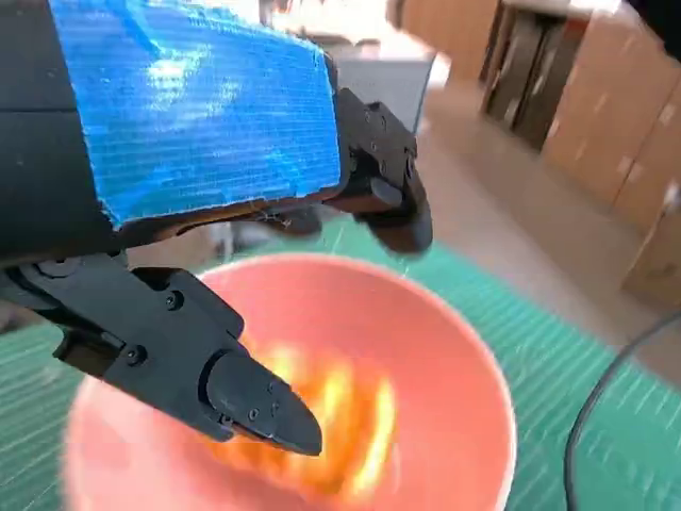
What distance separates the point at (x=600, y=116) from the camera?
2.3 meters.
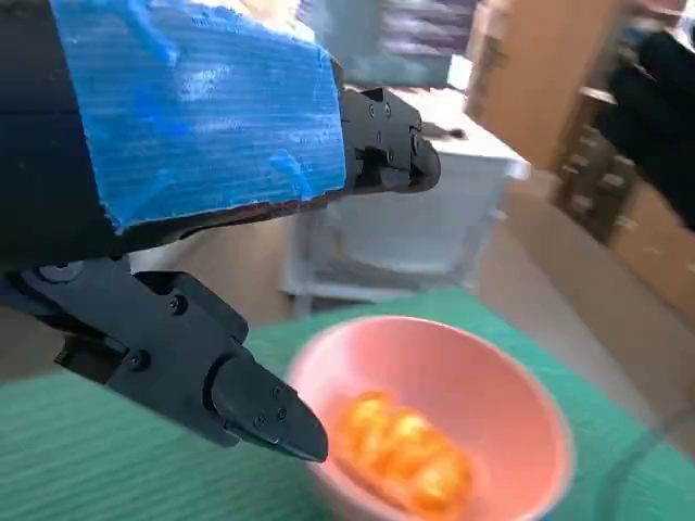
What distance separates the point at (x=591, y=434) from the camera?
0.4 meters.
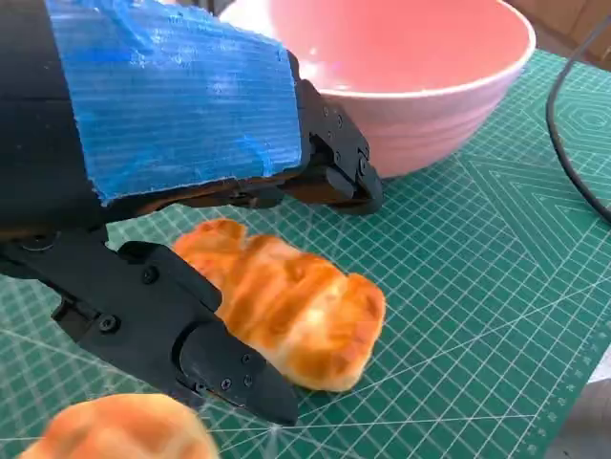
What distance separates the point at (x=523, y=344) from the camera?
0.2 meters.
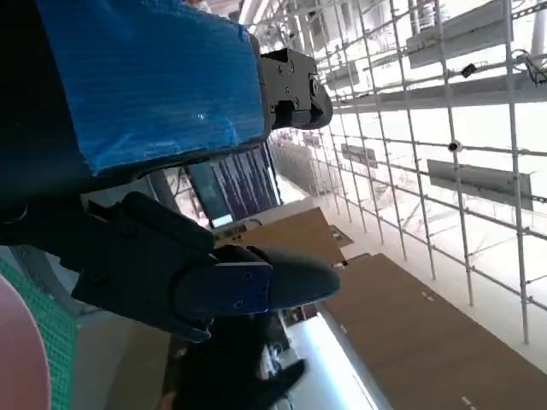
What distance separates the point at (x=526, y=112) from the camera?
2.4 meters.
